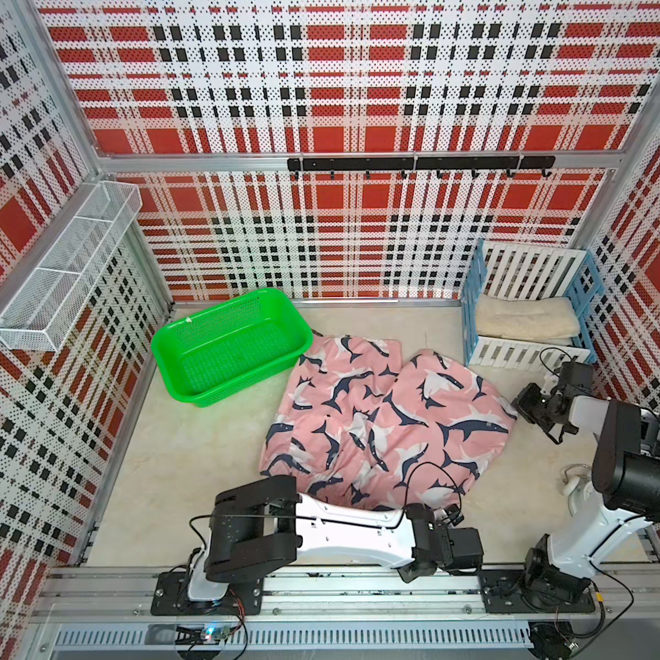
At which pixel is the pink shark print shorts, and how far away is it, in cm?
(351, 419), 96.7 cm
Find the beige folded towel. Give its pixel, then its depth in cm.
(496, 316), 114.2 cm
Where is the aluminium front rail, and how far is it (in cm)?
(290, 594), 75.9 cm
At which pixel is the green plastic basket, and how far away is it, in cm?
(214, 355), 111.0 cm
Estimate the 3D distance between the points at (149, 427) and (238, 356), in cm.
27.8
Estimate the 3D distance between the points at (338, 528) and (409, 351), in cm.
69.7
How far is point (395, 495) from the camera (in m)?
0.869
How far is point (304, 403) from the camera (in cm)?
100.7
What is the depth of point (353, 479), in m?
0.874
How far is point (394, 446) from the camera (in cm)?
91.8
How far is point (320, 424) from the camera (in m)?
0.977
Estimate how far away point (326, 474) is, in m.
0.876
